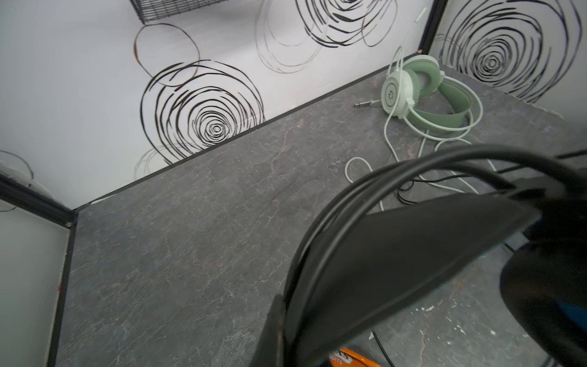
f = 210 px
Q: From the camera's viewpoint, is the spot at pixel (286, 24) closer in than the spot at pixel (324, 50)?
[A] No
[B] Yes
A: [B]
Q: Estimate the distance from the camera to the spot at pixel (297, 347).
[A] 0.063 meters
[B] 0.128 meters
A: [A]
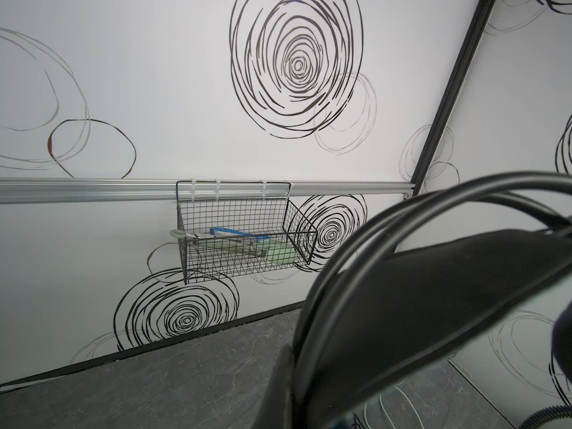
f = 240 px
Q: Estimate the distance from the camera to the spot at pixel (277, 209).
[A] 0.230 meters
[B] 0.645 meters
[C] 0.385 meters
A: [B]
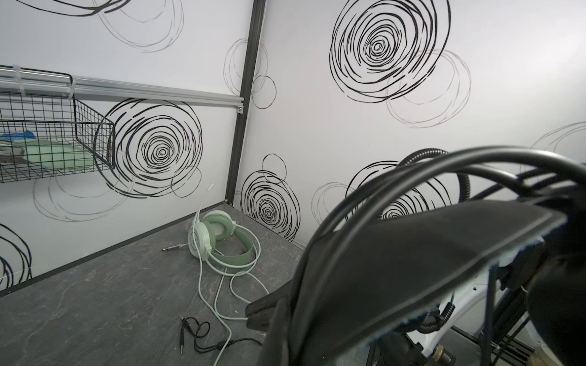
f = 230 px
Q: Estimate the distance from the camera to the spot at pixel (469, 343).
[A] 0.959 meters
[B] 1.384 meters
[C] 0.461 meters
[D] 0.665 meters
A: [D]
